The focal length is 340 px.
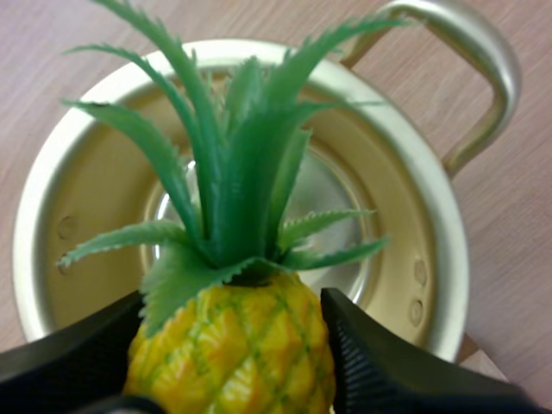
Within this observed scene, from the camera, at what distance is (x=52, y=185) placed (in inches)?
4.91

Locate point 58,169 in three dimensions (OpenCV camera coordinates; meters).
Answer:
(-0.082, -0.015, 0.123)

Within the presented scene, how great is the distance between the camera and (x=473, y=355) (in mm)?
154

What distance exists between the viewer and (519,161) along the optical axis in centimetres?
16.9

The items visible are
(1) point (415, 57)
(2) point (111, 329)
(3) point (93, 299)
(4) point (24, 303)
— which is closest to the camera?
(2) point (111, 329)

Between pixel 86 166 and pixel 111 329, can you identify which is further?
pixel 86 166

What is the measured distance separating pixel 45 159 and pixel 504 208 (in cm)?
21.0

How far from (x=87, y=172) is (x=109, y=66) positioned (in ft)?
0.30

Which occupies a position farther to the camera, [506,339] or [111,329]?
[506,339]

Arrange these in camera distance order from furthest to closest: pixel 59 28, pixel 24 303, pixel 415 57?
1. pixel 59 28
2. pixel 415 57
3. pixel 24 303

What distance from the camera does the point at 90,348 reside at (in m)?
0.08

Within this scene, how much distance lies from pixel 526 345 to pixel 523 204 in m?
0.07

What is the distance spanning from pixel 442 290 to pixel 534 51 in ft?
0.47

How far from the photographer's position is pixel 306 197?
18.1 centimetres

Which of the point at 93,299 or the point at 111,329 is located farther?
the point at 93,299

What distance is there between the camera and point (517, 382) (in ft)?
0.58

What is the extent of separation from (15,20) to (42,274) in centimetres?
16.8

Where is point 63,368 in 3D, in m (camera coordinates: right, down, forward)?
(-0.045, 0.033, 0.069)

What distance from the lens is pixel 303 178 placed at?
0.593 feet

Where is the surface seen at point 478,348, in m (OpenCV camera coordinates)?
(0.094, 0.065, 0.155)

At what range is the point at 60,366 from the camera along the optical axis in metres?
0.07

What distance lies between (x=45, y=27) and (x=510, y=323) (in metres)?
0.31

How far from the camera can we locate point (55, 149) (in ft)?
0.40
